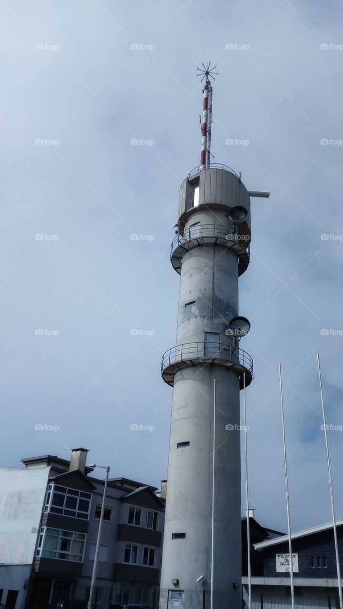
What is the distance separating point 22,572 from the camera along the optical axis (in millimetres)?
35719

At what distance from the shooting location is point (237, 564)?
2827cm

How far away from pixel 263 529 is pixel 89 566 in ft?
58.8

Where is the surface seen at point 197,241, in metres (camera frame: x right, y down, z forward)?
(1.85, -4.55, 36.28)

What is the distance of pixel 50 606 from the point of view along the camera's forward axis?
117 feet

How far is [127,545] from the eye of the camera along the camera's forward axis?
42.9 meters

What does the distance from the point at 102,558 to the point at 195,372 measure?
19836 mm

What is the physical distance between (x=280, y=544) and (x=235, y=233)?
23.3m

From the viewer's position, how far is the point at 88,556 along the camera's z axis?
1555 inches

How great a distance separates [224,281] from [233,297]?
4.23 feet

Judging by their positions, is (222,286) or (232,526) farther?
(222,286)

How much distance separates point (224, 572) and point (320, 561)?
36.1ft

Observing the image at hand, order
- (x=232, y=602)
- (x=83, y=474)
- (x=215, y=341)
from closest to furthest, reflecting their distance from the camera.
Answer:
(x=232, y=602) < (x=215, y=341) < (x=83, y=474)

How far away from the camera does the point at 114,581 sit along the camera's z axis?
136 feet

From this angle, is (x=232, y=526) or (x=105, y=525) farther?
(x=105, y=525)

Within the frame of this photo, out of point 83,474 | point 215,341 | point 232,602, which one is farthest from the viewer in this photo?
point 83,474

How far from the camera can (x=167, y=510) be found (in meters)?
30.0

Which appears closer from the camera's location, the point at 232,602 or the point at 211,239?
the point at 232,602

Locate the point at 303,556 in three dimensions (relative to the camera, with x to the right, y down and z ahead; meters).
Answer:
(9.41, 18.02, 35.88)

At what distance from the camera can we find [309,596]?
109ft

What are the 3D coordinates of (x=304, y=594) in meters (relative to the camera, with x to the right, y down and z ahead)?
(8.91, 19.51, 33.75)

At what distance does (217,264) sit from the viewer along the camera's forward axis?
3541cm

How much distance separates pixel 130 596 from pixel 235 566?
18.3m
